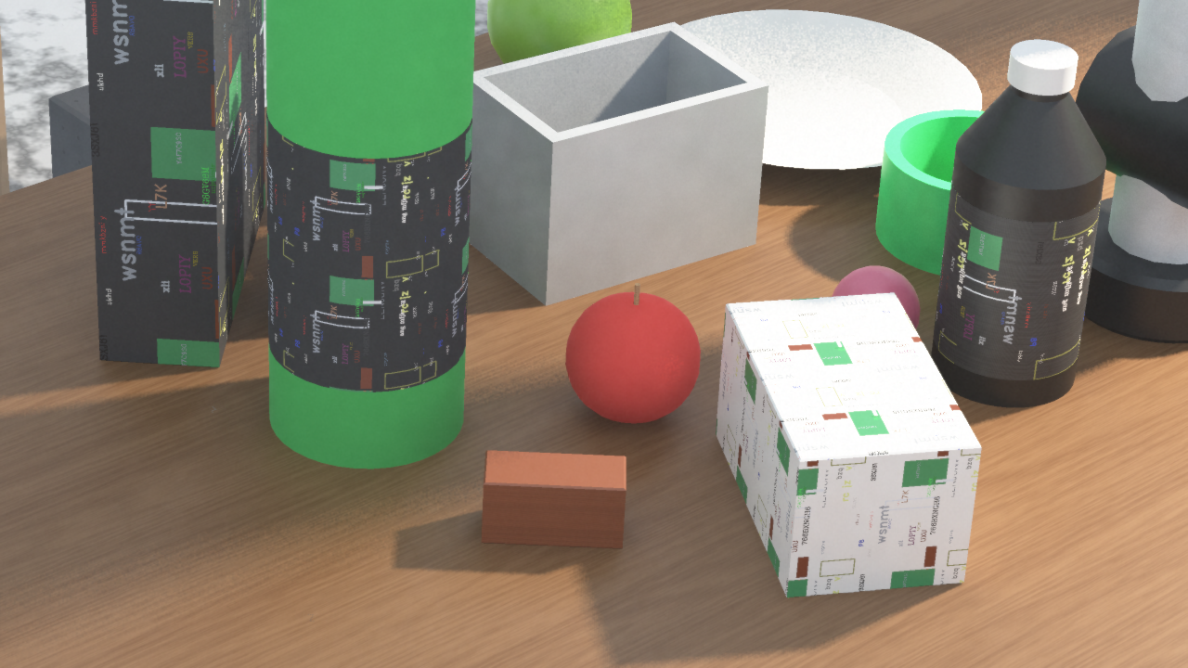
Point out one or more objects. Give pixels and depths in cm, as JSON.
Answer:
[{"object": "bin", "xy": [617, 168], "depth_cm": 150.3}]

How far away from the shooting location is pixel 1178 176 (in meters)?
1.469

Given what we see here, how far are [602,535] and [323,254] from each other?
16.9 centimetres

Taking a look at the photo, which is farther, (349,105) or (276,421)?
(276,421)

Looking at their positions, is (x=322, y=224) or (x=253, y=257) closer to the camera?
(x=322, y=224)

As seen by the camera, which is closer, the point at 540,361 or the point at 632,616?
the point at 632,616

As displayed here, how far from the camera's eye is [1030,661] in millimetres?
1291

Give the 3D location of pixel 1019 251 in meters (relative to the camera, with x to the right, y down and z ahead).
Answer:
(0.191, -0.037, 1.416)

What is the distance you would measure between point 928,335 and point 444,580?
1.021 feet

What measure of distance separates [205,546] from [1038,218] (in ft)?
1.301

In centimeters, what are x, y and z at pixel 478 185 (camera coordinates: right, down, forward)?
(-5.7, -7.3, 154.4)

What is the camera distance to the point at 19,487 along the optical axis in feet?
4.479

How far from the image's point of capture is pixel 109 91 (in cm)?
138.4

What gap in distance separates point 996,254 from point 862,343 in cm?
9.4

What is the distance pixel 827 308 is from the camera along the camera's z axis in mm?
1390

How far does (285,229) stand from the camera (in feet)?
4.416

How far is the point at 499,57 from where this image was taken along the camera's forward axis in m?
1.748

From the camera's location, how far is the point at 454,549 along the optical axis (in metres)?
1.340
